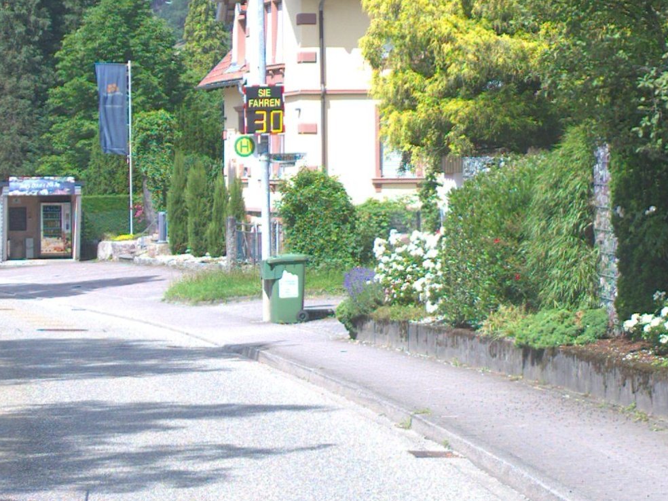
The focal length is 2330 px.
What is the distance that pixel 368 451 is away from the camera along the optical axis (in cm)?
1628

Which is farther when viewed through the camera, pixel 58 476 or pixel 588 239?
pixel 588 239

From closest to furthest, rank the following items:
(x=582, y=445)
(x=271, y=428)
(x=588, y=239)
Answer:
(x=582, y=445) → (x=271, y=428) → (x=588, y=239)

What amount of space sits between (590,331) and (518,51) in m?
6.41

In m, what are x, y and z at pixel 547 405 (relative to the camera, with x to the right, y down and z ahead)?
(1.70, 1.22, 18.55)

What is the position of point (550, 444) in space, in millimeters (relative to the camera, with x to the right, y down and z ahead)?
(1443, 1283, 15521)

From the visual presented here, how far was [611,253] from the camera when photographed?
2106cm

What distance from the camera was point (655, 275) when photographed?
19599 mm

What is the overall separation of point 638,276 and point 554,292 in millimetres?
2426

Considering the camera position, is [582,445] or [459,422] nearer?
[582,445]

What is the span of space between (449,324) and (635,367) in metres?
8.39

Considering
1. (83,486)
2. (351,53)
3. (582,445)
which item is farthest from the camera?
(351,53)

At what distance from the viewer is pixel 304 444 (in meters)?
16.8

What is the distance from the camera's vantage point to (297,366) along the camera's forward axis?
26.5 meters

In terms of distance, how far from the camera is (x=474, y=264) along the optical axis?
24.9 meters

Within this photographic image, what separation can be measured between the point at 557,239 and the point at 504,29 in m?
5.21

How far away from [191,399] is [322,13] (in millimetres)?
42599

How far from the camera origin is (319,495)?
13.6m

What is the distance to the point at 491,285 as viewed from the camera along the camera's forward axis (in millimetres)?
24043

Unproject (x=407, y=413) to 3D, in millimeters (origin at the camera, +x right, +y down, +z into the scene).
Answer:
(608, 1339, 19273)

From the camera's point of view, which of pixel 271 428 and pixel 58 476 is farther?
pixel 271 428

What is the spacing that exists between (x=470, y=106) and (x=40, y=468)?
1279cm

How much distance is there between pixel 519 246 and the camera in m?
22.5
